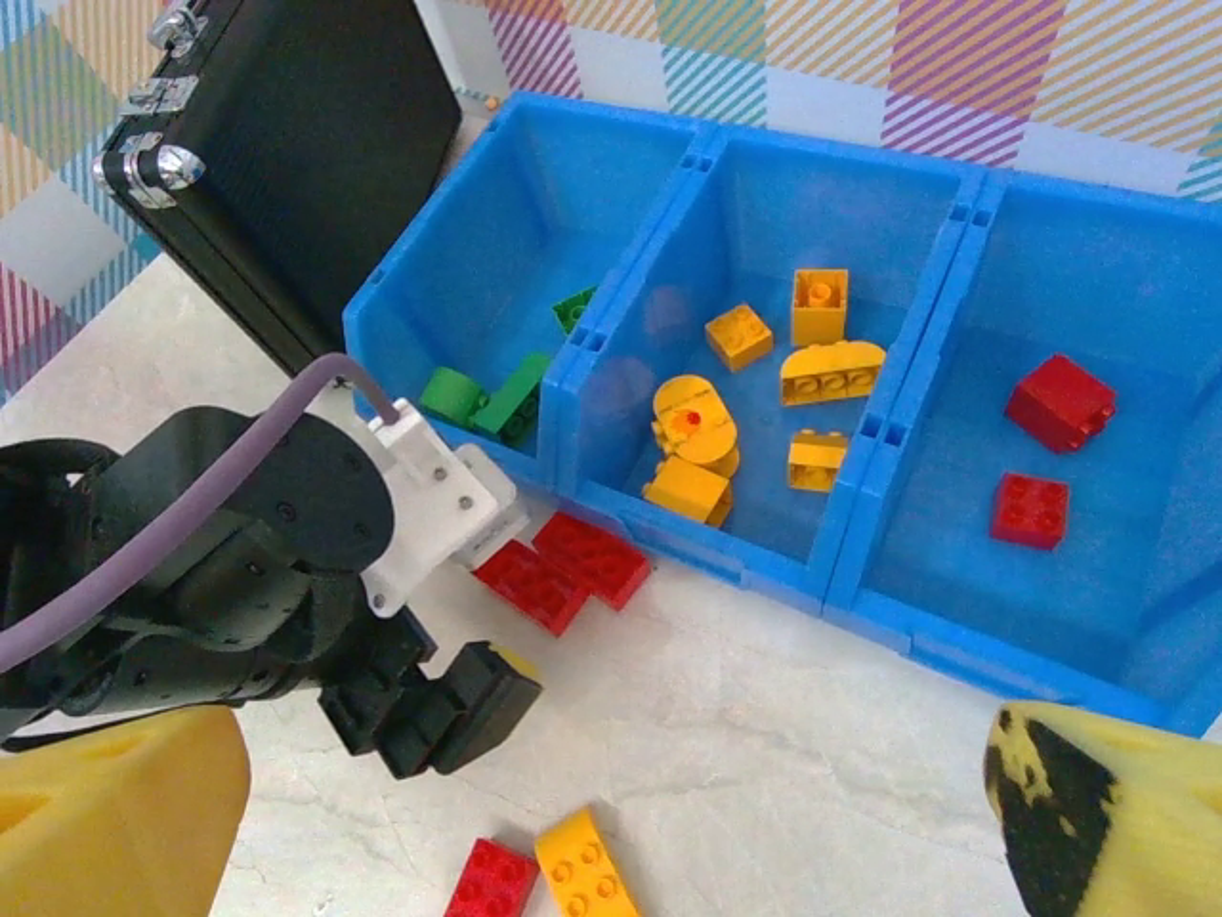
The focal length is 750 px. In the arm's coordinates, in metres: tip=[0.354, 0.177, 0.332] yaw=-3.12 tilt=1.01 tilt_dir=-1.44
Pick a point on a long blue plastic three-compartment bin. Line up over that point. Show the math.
Long blue plastic three-compartment bin: pixel (697, 228)
Going straight down, the gripper lands at: (721, 865)
Error right in the picture ~ 0.017 m, ignoring height (the point only appears left of the landing spot because of the viewpoint)
Error up in the picture ~ 0.323 m
Picture right, in the arm's axes = (cos(yaw), sin(yaw)) = (cos(-3.12), sin(-3.12)) = (-1.000, -0.022)
Picture up, in the arm's axes = (-sin(yaw), cos(yaw)) = (0.022, -1.000)
Move = error right * picture right + error up * picture up = 0.017 * (-1.000, -0.022) + 0.323 * (0.022, -1.000) = (-0.010, -0.323) m
New position = tip + move = (0.354, 0.177) + (-0.010, -0.323) = (0.344, -0.146) m
Length of the move = sqrt((-0.010)**2 + (-0.323)**2) = 0.323 m
Lined up before the move (within 0.02 m)? 0.323 >= 0.02, so no
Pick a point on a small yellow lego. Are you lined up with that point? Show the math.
Small yellow lego: pixel (739, 339)
Going straight down, the gripper lands at: (721, 865)
Error right in the picture ~ 0.036 m
Error up in the picture ~ 0.295 m
Picture right, in the arm's axes = (cos(yaw), sin(yaw)) = (cos(-3.12), sin(-3.12)) = (-1.000, -0.022)
Picture up, in the arm's axes = (-sin(yaw), cos(yaw)) = (0.022, -1.000)
Move = error right * picture right + error up * picture up = 0.036 * (-1.000, -0.022) + 0.295 * (0.022, -1.000) = (-0.030, -0.296) m
New position = tip + move = (0.354, 0.177) + (-0.030, -0.296) = (0.324, -0.119) m
Length of the move = sqrt((-0.030)**2 + (-0.296)**2) = 0.298 m
Lined up (within 0.02 m)? 0.298 >= 0.02, so no
